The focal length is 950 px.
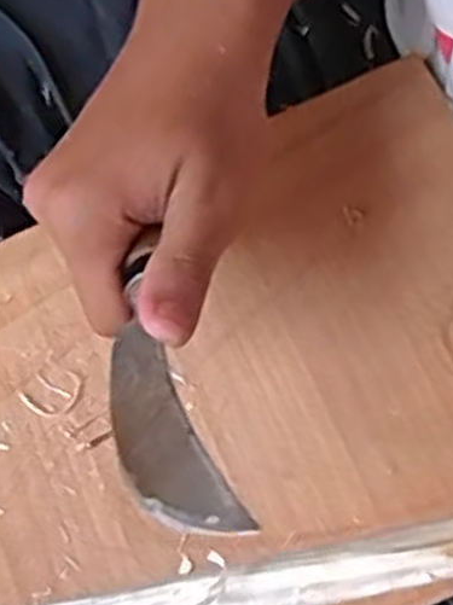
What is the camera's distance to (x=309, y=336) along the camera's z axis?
37.2 centimetres

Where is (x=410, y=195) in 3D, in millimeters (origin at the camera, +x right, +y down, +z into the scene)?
(75, -44, 387)

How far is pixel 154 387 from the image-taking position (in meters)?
0.259

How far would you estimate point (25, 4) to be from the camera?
41.9cm

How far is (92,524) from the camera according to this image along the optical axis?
35.8 cm

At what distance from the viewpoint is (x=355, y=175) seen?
390mm

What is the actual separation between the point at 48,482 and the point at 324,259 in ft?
0.458

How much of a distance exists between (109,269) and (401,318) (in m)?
0.128

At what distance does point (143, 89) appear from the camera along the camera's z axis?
1.010 ft

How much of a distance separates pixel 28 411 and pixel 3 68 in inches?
5.76

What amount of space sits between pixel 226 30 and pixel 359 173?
0.099 m

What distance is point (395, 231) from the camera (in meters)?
0.382

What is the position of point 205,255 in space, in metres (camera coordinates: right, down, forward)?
(-0.006, -0.014, 0.289)

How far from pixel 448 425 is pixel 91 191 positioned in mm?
160

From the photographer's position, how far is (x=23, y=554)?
1.169ft

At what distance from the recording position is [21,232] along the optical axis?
404 millimetres

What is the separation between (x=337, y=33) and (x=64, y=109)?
0.138m

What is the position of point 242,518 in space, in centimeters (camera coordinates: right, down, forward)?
(0.3, 4.7, 20.6)
